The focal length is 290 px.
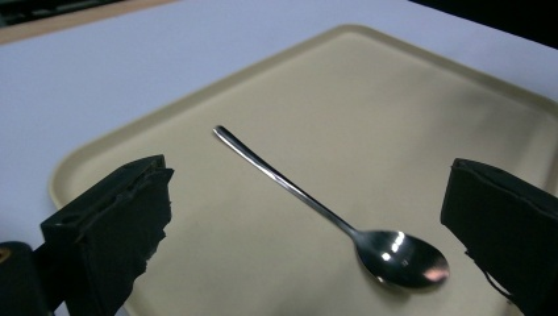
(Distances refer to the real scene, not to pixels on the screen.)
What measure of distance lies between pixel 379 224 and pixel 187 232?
0.401 feet

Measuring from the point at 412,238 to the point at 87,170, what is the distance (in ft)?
0.727

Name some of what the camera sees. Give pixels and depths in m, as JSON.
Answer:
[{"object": "spoon", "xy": [309, 198], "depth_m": 0.198}]

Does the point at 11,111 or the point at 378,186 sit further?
the point at 11,111

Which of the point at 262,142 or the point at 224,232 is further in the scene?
the point at 262,142

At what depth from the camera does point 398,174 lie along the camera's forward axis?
218 mm

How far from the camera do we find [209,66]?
0.998ft

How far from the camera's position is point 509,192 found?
2.63 inches

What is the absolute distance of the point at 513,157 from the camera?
9.46 inches

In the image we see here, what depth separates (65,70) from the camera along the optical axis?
0.281m

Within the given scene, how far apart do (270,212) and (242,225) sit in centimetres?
2.0

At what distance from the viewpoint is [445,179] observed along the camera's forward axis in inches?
8.57

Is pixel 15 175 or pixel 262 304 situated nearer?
pixel 262 304

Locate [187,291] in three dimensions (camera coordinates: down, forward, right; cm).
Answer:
(7.1, 15.1, -4.9)

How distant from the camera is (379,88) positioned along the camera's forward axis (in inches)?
11.69

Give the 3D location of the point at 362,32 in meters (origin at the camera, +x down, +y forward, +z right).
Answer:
(-0.166, 0.376, 0.110)

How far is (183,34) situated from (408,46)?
0.277m

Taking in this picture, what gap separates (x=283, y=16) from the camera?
0.411 metres
